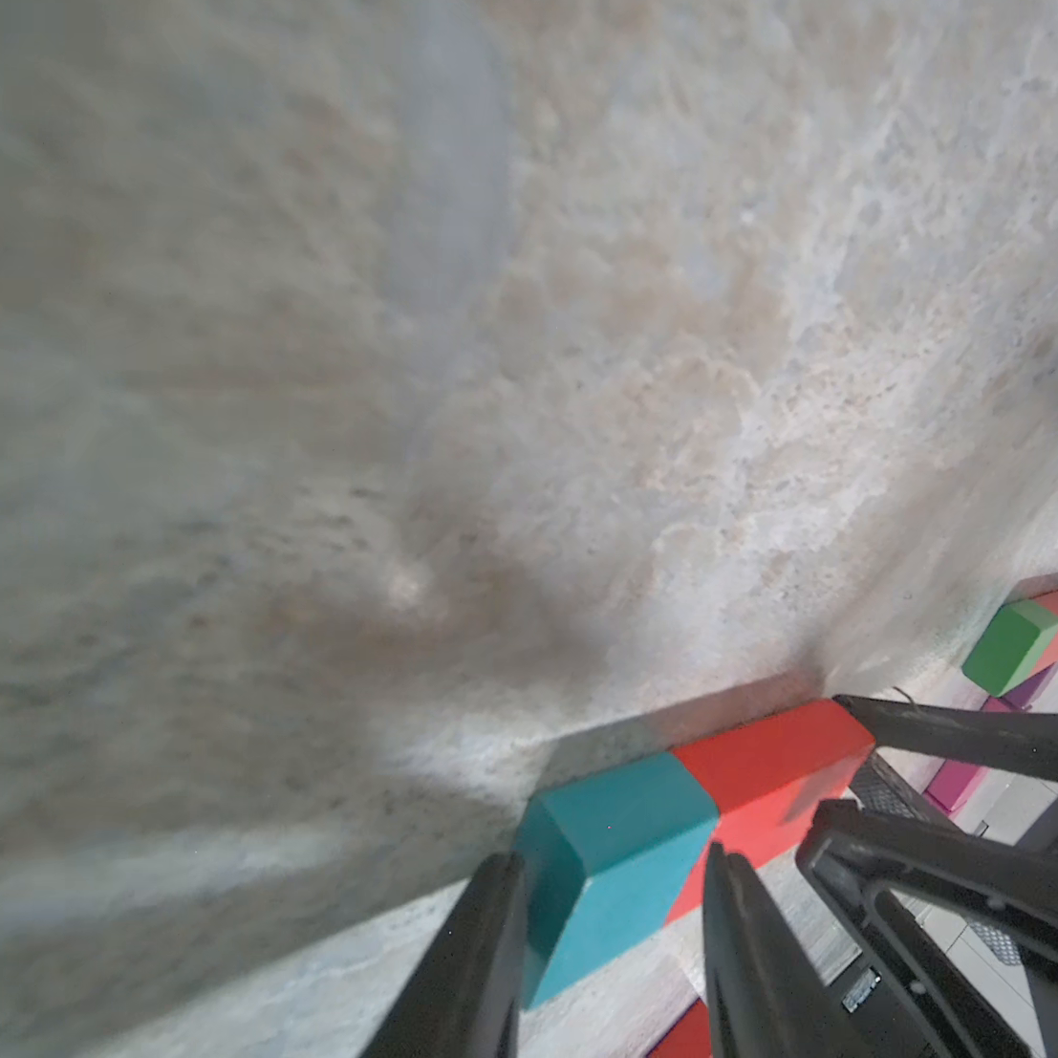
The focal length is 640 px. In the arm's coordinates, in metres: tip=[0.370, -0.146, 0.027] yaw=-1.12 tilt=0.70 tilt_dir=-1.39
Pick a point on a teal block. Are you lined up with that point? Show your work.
Teal block: pixel (614, 825)
Spot straight below the gripper: (621, 876)
Offset right in the image ~ 0.003 m
Offset up in the image ~ 0.004 m
Image right, in the arm's axes = (cos(yaw), sin(yaw)) = (cos(-1.12), sin(-1.12)) = (0.436, -0.900)
Image up, in the arm's axes = (-sin(yaw), cos(yaw)) = (0.900, 0.436)
Move = offset right * image right + offset up * image up = 0.003 * (0.436, -0.900) + 0.004 * (0.900, 0.436) = (0.005, -0.001) m
New position = tip + move = (0.370, -0.146) + (0.005, -0.001) = (0.375, -0.147) m
Distance to move = sqrt(0.005**2 + (-0.001)**2) = 0.005 m
Lined up (within 0.02 m)? 0.005 < 0.02, so yes
